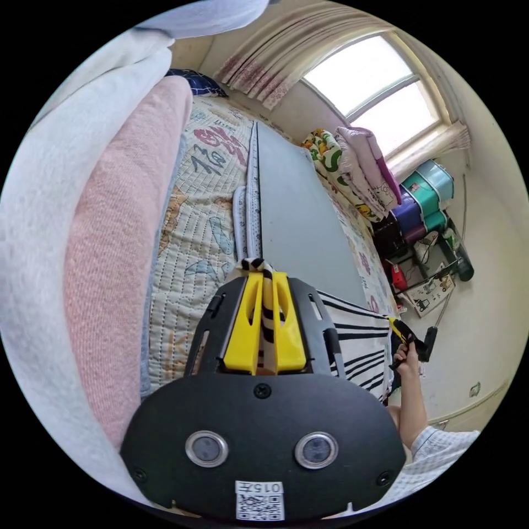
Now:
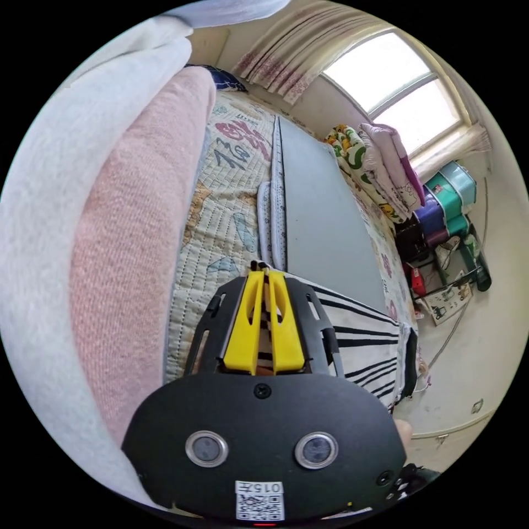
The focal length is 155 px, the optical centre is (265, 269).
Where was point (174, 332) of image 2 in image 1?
[156, 334]
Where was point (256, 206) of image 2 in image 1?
[232, 210]
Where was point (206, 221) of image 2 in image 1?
[183, 225]
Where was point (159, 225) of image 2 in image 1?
[136, 225]
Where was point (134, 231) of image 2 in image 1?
[115, 229]
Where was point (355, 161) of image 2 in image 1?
[331, 164]
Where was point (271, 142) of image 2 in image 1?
[248, 148]
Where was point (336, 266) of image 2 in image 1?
[312, 265]
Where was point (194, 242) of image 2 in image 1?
[172, 247]
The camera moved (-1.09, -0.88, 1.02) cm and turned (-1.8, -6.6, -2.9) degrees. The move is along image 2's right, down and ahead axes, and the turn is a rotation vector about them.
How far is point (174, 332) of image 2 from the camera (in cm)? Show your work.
In image 1: (156, 334)
Lens distortion: too large to triangulate
Depth ≈ 17.6 cm
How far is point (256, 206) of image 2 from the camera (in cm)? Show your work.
In image 1: (232, 210)
Lens distortion: small
Corrected for the turn = (232, 210) rotated by (1.8, 6.6, 2.9) degrees = (253, 204)
Shift in x = 253 - 256 = -3 px, too small to triangulate
Depth ≈ 34.9 cm
